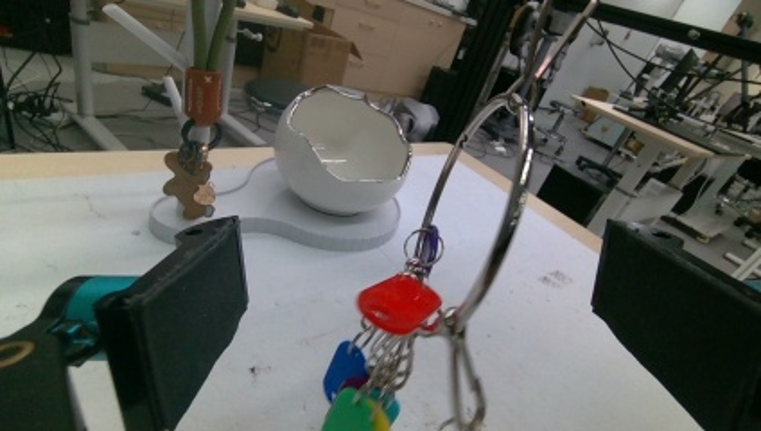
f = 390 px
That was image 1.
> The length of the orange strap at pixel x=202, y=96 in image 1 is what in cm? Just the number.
3.5
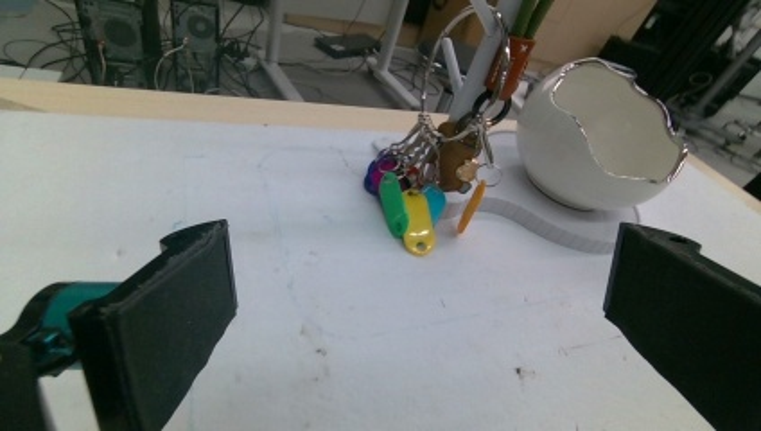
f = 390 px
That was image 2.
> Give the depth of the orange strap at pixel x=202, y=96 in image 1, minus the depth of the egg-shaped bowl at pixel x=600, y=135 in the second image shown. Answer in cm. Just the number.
-12.5
